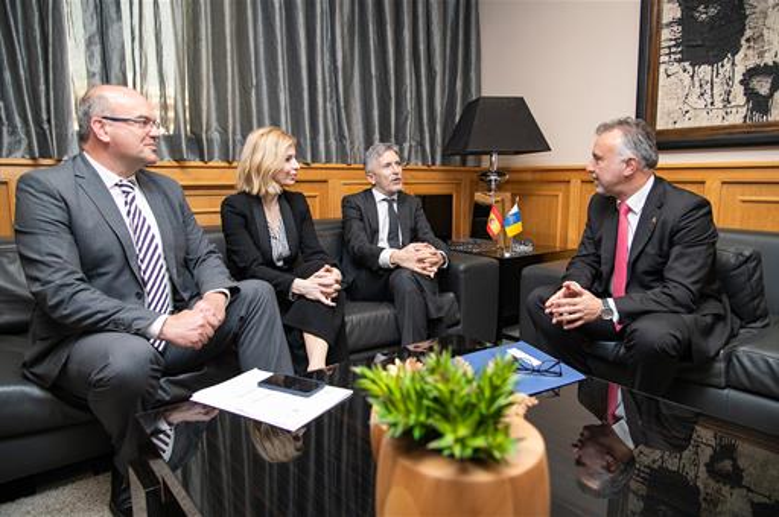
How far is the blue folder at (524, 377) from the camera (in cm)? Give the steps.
Edge pixels: (461, 356), (584, 378)
True size ≈ 34.1 cm
Size in the image = √((584 - 461)² + (378 - 356)²) = 125 px
Focal length ≈ 530 px
Depth = focal length × true size / size in the image = 530 × 34.1 / 125 = 144.6 cm
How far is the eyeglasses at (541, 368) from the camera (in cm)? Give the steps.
Edge pixels: (518, 366), (561, 369)
True size ≈ 12.2 cm
Size in the image = √((561 - 518)² + (369 - 366)²) = 43 px
Depth = focal length × true size / size in the image = 530 × 12.2 / 43 = 150.4 cm
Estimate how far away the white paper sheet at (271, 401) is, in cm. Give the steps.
Edge pixels: (190, 400), (352, 391)
True size ≈ 38.5 cm
Size in the image = √((352 - 190)² + (400 - 391)²) = 162 px
Depth = focal length × true size / size in the image = 530 × 38.5 / 162 = 126.0 cm
